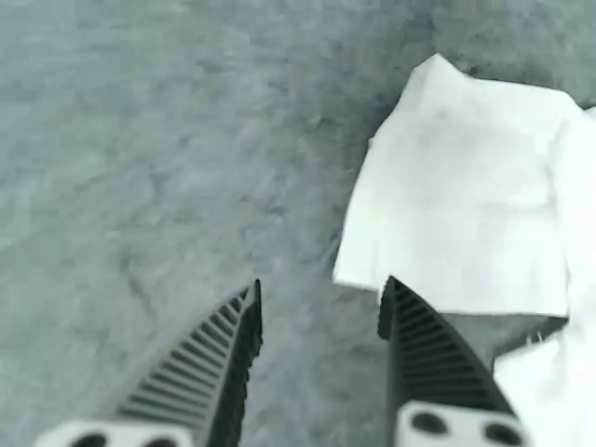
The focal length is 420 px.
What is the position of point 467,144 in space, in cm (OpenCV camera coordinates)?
(8.8, -4.1, 21.8)

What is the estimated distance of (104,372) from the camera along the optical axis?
223 millimetres

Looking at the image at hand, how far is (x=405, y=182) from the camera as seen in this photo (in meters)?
0.218

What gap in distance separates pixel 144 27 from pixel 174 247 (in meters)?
0.109

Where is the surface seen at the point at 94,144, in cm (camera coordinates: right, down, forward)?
(-10.1, -4.0, 21.0)

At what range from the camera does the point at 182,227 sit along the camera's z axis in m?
0.216

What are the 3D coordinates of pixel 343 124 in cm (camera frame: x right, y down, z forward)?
(2.4, -5.1, 21.4)

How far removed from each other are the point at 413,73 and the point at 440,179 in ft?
0.182

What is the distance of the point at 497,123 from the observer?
0.217 metres

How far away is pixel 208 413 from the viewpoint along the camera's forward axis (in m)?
0.079

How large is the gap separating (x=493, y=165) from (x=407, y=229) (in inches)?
2.18

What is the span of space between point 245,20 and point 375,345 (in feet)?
0.591

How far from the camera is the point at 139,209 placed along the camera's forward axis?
0.214 metres

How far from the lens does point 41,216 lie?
0.213m

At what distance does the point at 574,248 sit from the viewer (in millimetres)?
225

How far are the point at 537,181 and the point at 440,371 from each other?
0.171 meters

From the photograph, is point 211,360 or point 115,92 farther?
point 115,92

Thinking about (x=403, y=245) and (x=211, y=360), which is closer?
(x=211, y=360)

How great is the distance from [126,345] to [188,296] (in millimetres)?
42

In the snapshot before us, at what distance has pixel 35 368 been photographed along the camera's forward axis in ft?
0.726

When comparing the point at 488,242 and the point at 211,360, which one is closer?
the point at 211,360
